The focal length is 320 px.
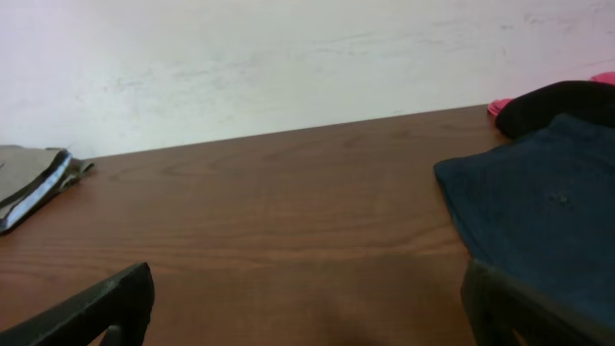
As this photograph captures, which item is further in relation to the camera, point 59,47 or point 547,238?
point 59,47

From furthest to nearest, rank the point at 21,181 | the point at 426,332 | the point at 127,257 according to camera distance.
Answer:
1. the point at 21,181
2. the point at 127,257
3. the point at 426,332

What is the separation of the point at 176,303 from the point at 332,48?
438 mm

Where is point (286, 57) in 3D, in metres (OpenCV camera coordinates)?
(-0.037, -0.199, 0.540)

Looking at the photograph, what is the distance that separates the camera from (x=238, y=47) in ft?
1.762

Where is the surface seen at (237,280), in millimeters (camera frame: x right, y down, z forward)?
(-71, 109, 319)

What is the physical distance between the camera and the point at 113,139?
2.146 ft

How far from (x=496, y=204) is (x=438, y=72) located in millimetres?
288

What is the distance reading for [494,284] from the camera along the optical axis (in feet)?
0.252

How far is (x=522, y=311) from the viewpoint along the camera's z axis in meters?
0.066

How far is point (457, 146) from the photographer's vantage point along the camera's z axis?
0.463 meters

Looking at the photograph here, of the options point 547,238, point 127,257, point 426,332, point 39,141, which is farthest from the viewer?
point 39,141

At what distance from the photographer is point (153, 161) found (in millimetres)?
608

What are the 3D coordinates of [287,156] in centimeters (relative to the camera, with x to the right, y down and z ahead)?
(-3.4, -2.8, 52.6)

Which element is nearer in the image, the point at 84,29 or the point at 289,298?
the point at 289,298

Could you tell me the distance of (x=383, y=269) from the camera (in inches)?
11.75

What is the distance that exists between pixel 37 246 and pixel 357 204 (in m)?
0.447

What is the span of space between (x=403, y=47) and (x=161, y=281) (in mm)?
491

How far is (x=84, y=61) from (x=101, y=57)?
1.39 inches

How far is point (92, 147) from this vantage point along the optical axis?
671mm

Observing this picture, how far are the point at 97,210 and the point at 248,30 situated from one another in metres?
0.378

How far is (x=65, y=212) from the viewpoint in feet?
1.637

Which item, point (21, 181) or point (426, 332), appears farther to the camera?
point (21, 181)
